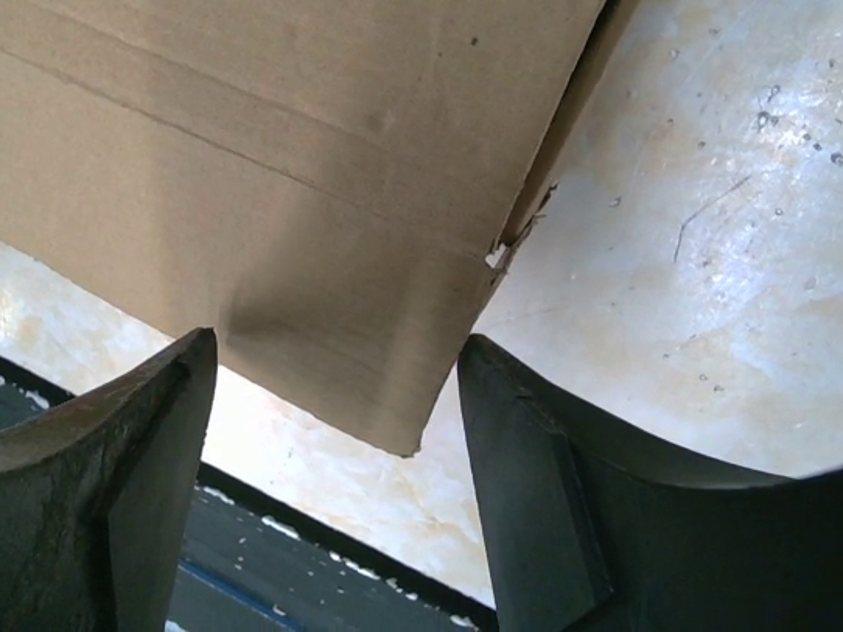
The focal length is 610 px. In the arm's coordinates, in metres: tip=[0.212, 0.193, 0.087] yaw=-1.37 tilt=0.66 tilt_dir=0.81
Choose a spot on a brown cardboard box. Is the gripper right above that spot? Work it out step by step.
Brown cardboard box: at (257, 109)
Where the gripper would land: (330, 346)
Gap right in the image ≈ -0.013 m
Gap up in the image ≈ 0.057 m
Image right, in the arm's axes = (cos(yaw), sin(yaw)) = (cos(-1.37), sin(-1.37)) = (0.199, -0.980)
Image up, in the arm's axes = (-sin(yaw), cos(yaw)) = (0.980, 0.199)
Move = gap right × image right + gap up × image up = -0.013 × (0.199, -0.980) + 0.057 × (0.980, 0.199) = (0.053, 0.024) m
Goal = tip + move = (0.212, 0.193) + (0.053, 0.024) = (0.265, 0.217) m
Length of the move = √(0.053² + 0.024²) = 0.058 m
Lined up (within 0.02 m)? 0.058 ≥ 0.02, so no
